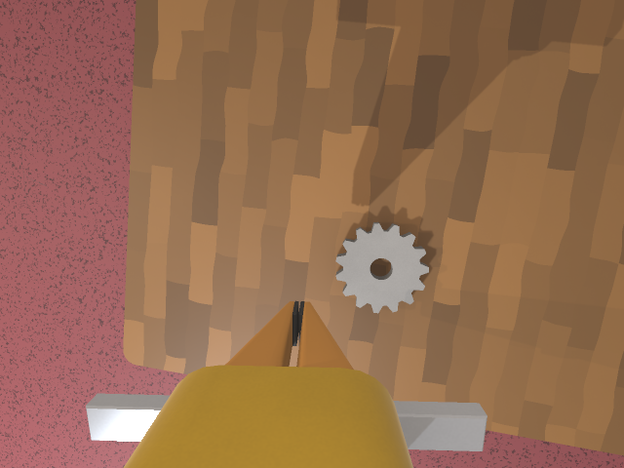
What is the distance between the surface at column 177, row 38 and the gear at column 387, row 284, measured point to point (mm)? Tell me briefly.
Close to 193mm.
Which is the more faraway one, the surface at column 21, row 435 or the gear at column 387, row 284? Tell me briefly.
The surface at column 21, row 435 is farther.
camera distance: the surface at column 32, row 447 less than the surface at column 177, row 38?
No.
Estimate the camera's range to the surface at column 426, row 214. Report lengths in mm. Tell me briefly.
Estimated at 198mm.
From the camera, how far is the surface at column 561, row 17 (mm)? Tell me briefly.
Somewhere near 176mm.
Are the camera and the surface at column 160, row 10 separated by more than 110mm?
Yes.
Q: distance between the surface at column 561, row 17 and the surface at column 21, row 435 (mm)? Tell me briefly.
I'd say 451mm.
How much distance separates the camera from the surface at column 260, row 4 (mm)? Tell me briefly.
Around 195mm.
